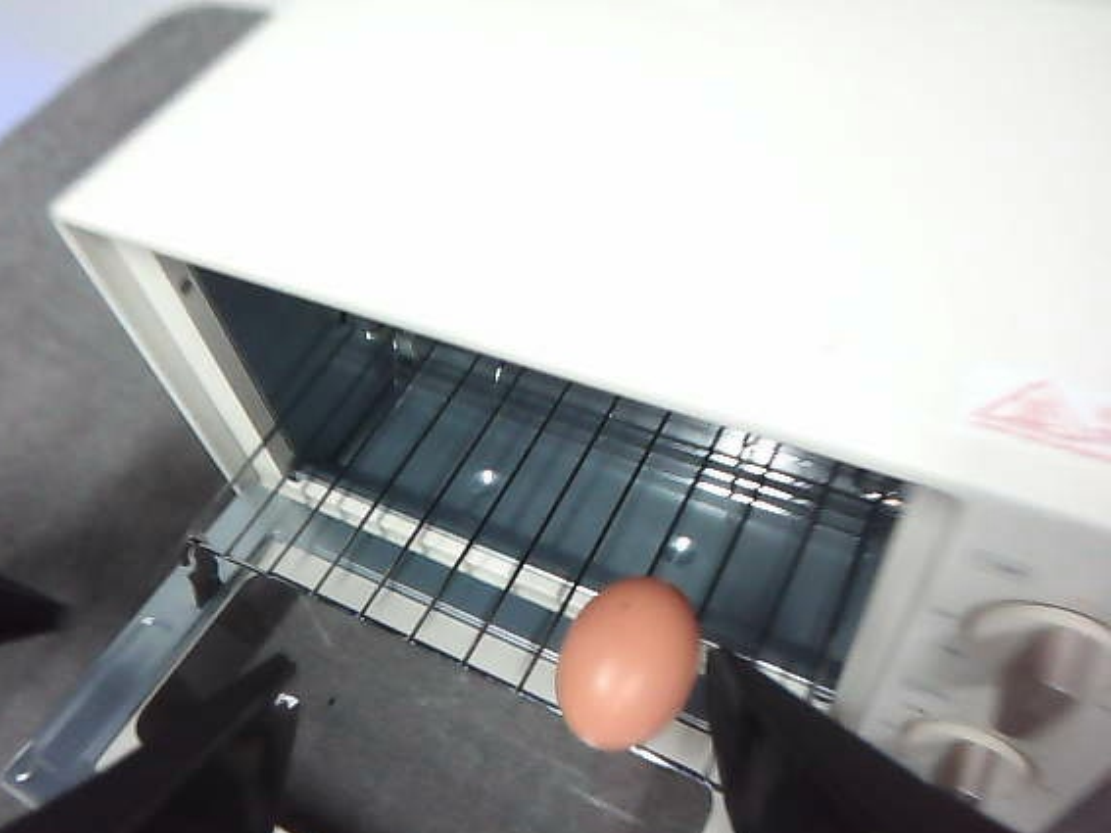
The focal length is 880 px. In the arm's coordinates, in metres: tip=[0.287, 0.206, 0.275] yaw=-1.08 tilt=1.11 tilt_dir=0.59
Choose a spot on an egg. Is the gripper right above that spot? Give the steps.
Egg: at (626, 677)
Spot straight below the gripper: (558, 815)
Gap right in the image ≈ 0.012 m
Gap up in the image ≈ 0.064 m
Image right, in the arm's axes = (cos(yaw), sin(yaw)) = (cos(-1.08), sin(-1.08)) = (0.471, -0.882)
Image up, in the arm's axes = (-sin(yaw), cos(yaw)) = (0.882, 0.471)
Move = gap right × image right + gap up × image up = 0.012 × (0.471, -0.882) + 0.064 × (0.882, 0.471) = (0.062, 0.020) m
Target = tip + move = (0.287, 0.206) + (0.062, 0.020) = (0.349, 0.226) m
Distance to move = √(0.062² + 0.020²) = 0.065 m
Lined up (within 0.02 m)? 0.065 ≥ 0.02, so no
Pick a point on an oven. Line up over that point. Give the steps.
Oven: at (530, 304)
Spot straight below the gripper: (558, 815)
Gap right in the image ≈ -0.002 m
Gap up in the image ≈ 0.135 m
Image right, in the arm's axes = (cos(yaw), sin(yaw)) = (cos(-1.08), sin(-1.08)) = (0.471, -0.882)
Image up, in the arm's axes = (-sin(yaw), cos(yaw)) = (0.882, 0.471)
Move = gap right × image right + gap up × image up = -0.002 × (0.471, -0.882) + 0.135 × (0.882, 0.471) = (0.118, 0.065) m
Target = tip + move = (0.287, 0.206) + (0.118, 0.065) = (0.405, 0.271) m
Distance to move = √(0.118² + 0.065²) = 0.135 m
Lined up to begin with (within 0.02 m)? 0.135 ≥ 0.02, so no
